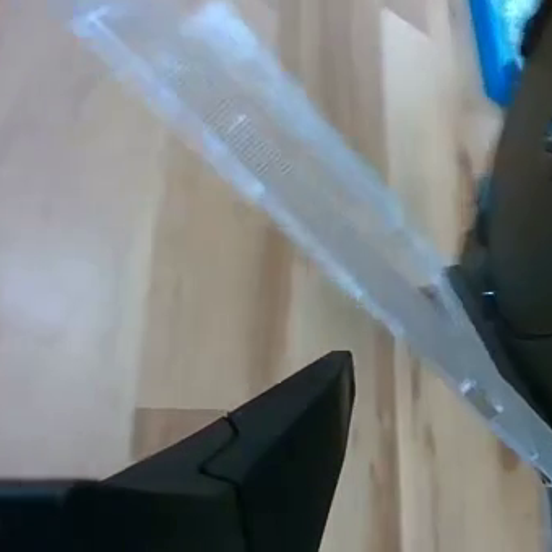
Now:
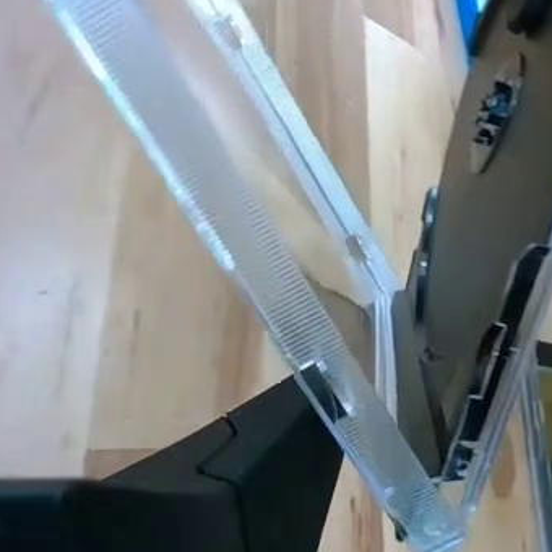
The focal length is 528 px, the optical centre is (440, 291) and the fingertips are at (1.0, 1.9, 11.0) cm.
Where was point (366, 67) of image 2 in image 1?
[382, 52]
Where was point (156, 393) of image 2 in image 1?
[196, 361]
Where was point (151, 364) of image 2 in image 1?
[191, 335]
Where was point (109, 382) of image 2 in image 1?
[153, 350]
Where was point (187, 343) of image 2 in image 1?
[222, 316]
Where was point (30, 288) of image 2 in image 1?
[76, 267]
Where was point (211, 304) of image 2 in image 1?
[246, 284]
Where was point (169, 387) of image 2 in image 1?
[207, 355]
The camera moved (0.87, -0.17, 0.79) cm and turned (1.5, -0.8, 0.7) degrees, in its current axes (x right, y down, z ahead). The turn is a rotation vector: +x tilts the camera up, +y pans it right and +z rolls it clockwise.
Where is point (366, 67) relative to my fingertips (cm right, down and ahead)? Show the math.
Match in image 1: (382, 52)
Lens distortion: small
Without the rotation = (382, 52) rotated by (-1.5, 0.8, -0.7) degrees = (387, 69)
Disparity in x = 387 - 366 = 21 px
Pixels from centre = 387 - 440 = -53 px
Depth = (focal length · move right - pixels from centre · move ahead) / disparity = (528 · 0.87 - (-53) · 0.79) / 21 = (459.36 - (-41.87)) / 21 = 501.23 / 21 = 23.9 cm
Right of the camera = (x - centre x) · depth / focal length = (366 - 440) · 23.9 / 528 = -3.3 cm
Down from the camera = (y - centre y) · depth / focal length = (67 - 291) · 23.9 / 528 = -10.1 cm
From the fingertips = (right, down, depth) - fingertips = (-3.3, -10.1, 23.9) - (1.0, 1.9, 11.0) = (-4.3, -12.0, 12.9) cm
Between the fingers? no
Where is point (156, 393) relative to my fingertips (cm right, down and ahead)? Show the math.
Match in image 1: (196, 361)
Lens distortion: small
Without the rotation = (196, 361) rotated by (-1.5, 0.8, -0.7) degrees = (205, 378)
Disparity in x = 205 - 156 = 49 px
Pixels from centre = 205 - 440 = -235 px
Depth = (focal length · move right - pixels from centre · move ahead) / disparity = (528 · 0.87 - (-235) · 0.79) / 49 = (459.36 - (-185.65)) / 49 = 645.01 / 49 = 13.2 cm
Right of the camera = (x - centre x) · depth / focal length = (156 - 440) · 13.2 / 528 = -7.1 cm
Down from the camera = (y - centre y) · depth / focal length = (393 - 291) · 13.2 / 528 = 2.5 cm
From the fingertips = (right, down, depth) - fingertips = (-7.1, 2.5, 13.2) - (1.0, 1.9, 11.0) = (-8.1, 0.6, 2.2) cm
Between the fingers? no
